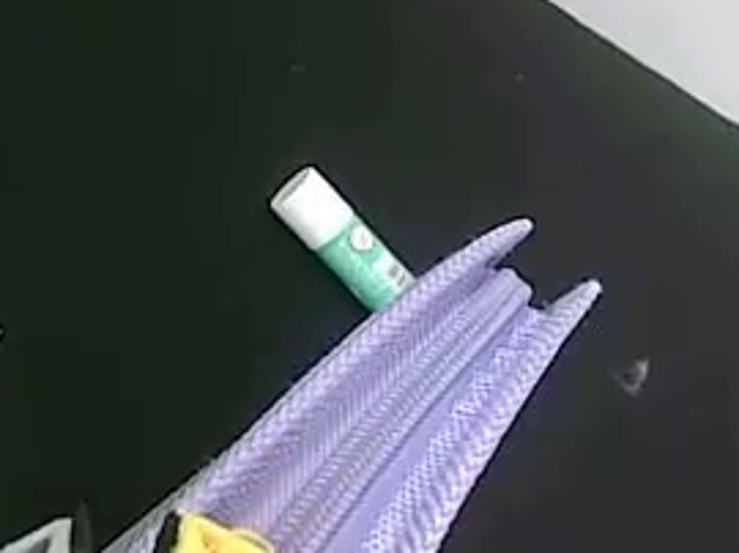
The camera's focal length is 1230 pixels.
Any idea how far point (721, 381) is from point (78, 253), in inches? Reply in plain English.

I get 11.8 inches.

is point (726, 36) behind point (357, 209) depth-wise
Return a boolean.

true

Depth of point (124, 474) from the viewer, in inches? Reply in plain English.

Its depth is about 14.0 inches.

Tell me if point (721, 381) is beyond 12 inches from the camera. Return a boolean.

true

